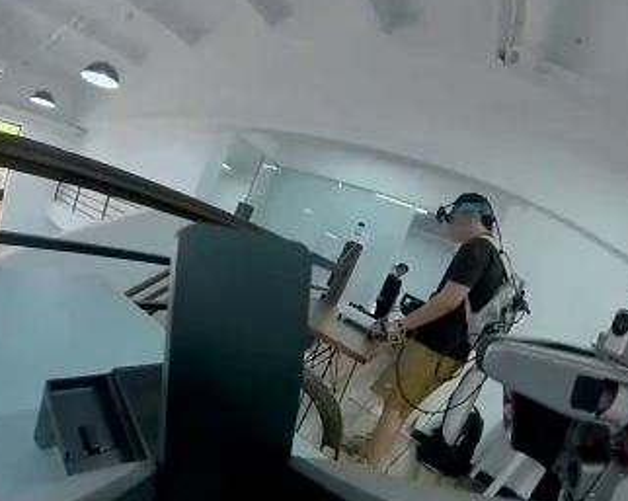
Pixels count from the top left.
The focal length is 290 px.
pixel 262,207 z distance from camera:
5.21 metres.
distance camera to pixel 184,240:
0.08 metres.
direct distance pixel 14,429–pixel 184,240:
0.27 metres.
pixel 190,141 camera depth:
4.00 metres.
